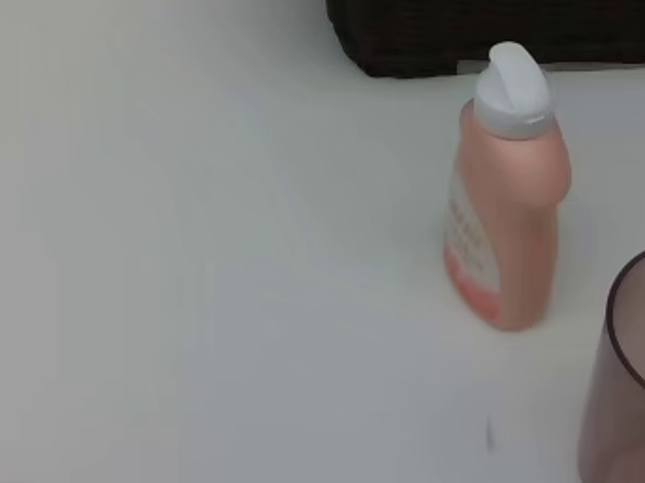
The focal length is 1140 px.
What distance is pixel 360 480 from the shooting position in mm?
421

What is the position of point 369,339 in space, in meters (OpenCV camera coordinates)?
(0.019, 0.039, 0.461)

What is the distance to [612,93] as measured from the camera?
54.8 centimetres

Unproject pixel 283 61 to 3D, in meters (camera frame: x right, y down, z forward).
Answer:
(-0.020, -0.090, 0.569)

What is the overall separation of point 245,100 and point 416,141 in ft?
0.282

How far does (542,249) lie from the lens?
1.402 ft

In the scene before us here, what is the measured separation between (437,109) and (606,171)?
0.086 m

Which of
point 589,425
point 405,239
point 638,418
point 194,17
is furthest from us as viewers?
point 194,17

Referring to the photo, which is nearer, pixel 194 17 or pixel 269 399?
pixel 269 399

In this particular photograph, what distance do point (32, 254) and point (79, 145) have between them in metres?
0.065

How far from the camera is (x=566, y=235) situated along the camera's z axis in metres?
0.492

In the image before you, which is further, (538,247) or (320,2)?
(320,2)

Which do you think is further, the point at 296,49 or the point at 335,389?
the point at 296,49

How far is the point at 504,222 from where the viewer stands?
0.417 metres

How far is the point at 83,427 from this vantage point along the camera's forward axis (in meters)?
0.439

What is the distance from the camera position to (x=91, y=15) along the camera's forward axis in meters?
0.595

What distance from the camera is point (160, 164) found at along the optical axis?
0.526 metres

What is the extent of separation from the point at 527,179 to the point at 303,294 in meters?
0.119

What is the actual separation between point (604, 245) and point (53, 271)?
23.4cm

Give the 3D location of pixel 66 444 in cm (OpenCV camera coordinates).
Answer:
(-9.5, 7.6, 43.5)

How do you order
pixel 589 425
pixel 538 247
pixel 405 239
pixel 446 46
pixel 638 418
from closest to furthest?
1. pixel 638 418
2. pixel 589 425
3. pixel 538 247
4. pixel 405 239
5. pixel 446 46

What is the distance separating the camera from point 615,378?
351 mm

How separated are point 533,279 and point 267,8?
0.769 feet
